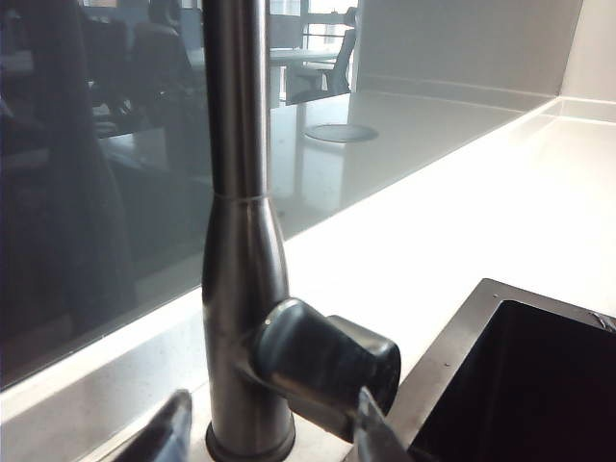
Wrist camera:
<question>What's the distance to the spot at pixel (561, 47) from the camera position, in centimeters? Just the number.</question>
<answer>99.5</answer>
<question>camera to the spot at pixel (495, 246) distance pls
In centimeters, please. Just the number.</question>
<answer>47.1</answer>
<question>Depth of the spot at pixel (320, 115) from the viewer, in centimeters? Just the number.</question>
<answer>35.7</answer>
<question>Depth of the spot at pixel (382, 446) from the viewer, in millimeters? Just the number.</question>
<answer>78</answer>
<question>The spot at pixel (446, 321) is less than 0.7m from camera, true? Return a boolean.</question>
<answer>True</answer>
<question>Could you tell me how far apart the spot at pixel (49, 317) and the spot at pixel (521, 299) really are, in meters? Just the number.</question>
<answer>0.329</answer>
